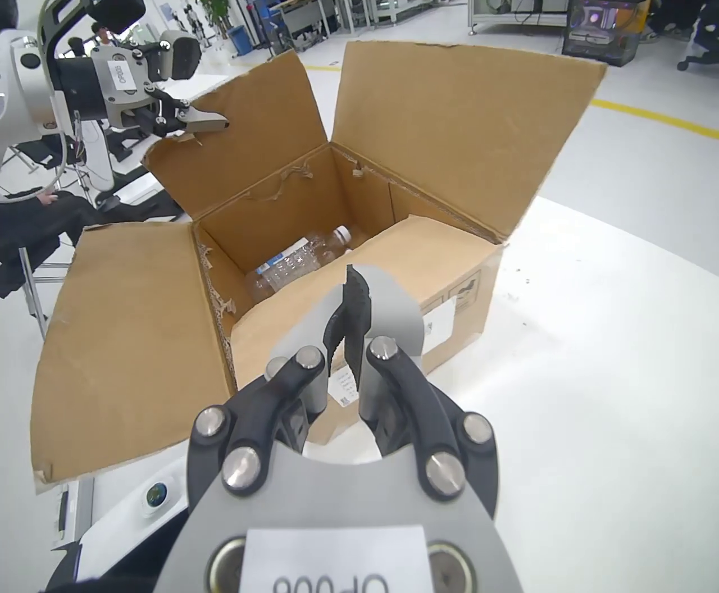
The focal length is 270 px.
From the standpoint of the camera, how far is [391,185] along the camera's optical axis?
1.023ft

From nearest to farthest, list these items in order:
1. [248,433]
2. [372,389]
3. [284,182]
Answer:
[248,433] → [372,389] → [284,182]

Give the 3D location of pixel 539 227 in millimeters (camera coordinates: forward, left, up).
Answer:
(389, -280, 87)

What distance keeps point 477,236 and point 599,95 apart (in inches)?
88.54

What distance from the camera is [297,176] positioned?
1.318 feet

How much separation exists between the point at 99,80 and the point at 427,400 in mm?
378

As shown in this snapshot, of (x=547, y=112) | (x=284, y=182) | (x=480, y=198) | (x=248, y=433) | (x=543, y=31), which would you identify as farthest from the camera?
(x=543, y=31)

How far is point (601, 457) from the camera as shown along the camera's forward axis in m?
0.228

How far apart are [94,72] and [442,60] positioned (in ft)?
1.052

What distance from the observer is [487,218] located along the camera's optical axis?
0.716 ft

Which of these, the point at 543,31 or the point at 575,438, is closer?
the point at 575,438

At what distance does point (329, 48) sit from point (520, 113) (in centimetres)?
493.2

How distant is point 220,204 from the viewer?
37.4cm

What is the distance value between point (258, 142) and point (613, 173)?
1614 millimetres

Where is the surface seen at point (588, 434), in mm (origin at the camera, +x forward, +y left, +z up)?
(242, -230, -144)

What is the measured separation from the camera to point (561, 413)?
259mm

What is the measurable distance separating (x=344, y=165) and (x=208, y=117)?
18.1 cm

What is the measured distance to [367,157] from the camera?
335mm

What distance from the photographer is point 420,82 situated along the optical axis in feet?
0.793

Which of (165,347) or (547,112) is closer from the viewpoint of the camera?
(547,112)

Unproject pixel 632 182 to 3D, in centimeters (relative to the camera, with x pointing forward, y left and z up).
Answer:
(110.5, -127.1, 46.7)

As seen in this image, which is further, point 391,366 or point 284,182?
point 284,182

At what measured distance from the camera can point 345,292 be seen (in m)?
0.118
